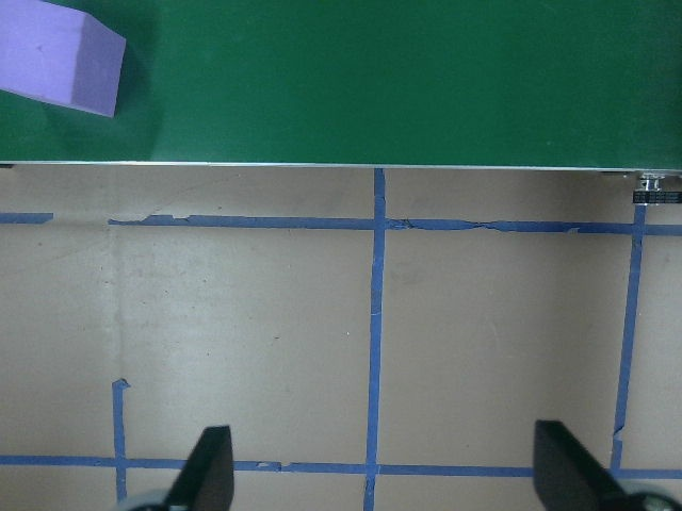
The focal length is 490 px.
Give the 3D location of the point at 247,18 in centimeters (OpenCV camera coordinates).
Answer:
(-7.3, -17.7, 36.8)

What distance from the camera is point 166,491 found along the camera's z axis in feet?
1.617

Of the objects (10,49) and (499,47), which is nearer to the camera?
(10,49)

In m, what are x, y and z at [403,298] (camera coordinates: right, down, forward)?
(0.055, 0.041, 0.466)

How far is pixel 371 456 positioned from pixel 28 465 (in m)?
0.344

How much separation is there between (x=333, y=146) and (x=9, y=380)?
0.394 metres

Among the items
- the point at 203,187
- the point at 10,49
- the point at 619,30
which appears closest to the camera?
the point at 10,49

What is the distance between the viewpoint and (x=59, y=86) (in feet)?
1.065

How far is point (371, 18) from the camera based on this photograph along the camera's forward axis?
36.7 centimetres

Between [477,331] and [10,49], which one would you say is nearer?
[10,49]

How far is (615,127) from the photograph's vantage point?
374 millimetres

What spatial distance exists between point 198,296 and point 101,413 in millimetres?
154

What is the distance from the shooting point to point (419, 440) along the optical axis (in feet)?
1.585

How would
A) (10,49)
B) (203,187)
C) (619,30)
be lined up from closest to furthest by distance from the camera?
(10,49)
(619,30)
(203,187)

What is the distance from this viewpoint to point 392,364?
0.474 m

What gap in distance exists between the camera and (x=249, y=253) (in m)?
0.462

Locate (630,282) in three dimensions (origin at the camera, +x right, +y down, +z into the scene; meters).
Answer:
(0.268, 0.026, 0.462)

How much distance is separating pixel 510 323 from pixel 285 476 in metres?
0.268

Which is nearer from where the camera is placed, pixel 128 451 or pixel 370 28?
pixel 370 28

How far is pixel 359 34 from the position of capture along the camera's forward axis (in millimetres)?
368

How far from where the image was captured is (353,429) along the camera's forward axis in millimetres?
482

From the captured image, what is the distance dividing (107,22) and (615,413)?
1.844 ft

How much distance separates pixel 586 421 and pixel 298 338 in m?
0.291
